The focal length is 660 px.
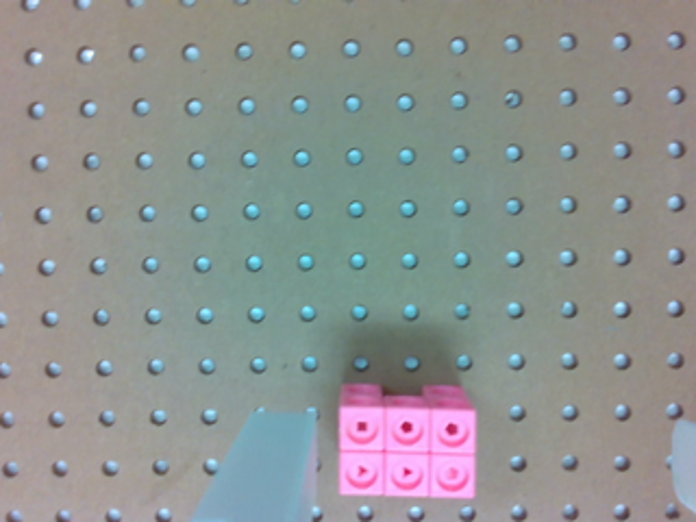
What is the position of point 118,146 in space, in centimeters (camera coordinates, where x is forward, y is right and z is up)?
(32.1, -11.0, 5.4)

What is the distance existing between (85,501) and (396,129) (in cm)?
23.9

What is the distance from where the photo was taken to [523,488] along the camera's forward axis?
12.96 inches

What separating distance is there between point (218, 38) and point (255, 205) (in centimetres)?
8.0

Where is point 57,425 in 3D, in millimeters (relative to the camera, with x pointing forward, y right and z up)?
(332, -144, -82)

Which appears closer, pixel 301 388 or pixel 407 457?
pixel 407 457

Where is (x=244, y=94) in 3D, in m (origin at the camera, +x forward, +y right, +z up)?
(0.318, -0.050, 0.078)

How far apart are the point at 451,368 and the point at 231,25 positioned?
194 mm

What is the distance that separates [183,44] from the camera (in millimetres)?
317

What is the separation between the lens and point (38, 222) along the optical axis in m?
0.324

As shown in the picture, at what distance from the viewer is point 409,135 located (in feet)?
1.040

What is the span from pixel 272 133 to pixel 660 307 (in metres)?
0.203

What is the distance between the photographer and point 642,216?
31.8 cm

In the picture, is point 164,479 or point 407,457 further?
point 164,479

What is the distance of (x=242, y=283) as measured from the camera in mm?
324

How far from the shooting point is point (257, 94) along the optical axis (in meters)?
0.317

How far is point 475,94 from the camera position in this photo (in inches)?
12.41

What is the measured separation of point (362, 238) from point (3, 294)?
0.580 feet

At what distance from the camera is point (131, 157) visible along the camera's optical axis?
1.054 ft

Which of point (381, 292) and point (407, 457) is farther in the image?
point (381, 292)

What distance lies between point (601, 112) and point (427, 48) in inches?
3.41
